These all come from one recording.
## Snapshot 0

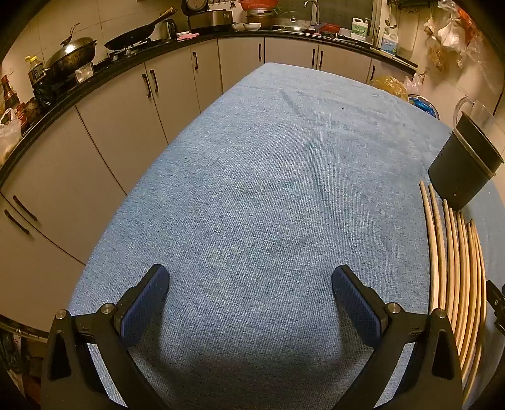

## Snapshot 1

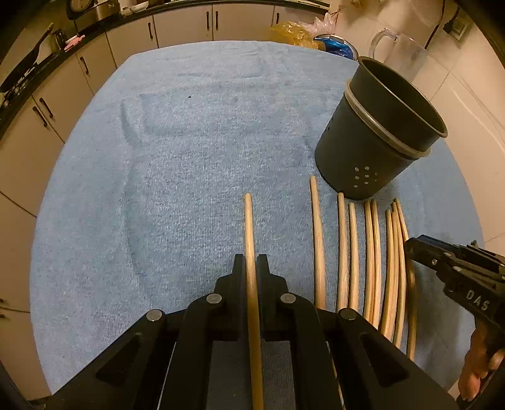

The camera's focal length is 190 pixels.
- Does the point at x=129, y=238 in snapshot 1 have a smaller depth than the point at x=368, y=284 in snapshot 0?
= nope
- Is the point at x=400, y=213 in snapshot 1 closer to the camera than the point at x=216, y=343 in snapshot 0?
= nope
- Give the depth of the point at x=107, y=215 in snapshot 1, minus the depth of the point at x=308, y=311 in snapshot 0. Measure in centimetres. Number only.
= 3.2
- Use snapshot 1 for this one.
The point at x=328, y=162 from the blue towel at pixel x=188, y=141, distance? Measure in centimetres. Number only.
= 12.3
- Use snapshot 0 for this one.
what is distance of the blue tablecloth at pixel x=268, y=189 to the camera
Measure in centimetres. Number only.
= 14.9
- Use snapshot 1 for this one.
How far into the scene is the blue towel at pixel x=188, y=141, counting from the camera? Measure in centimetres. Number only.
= 16.4
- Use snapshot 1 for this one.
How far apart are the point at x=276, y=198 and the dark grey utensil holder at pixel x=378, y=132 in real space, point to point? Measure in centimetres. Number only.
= 8.9
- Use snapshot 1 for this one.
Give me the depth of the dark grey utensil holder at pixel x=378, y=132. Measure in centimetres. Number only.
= 8.9
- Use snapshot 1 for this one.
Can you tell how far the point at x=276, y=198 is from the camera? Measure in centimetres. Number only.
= 14.8
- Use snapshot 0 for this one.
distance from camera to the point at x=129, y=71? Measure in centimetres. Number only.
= 53.4
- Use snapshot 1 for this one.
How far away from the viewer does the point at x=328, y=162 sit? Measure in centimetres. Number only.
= 14.5
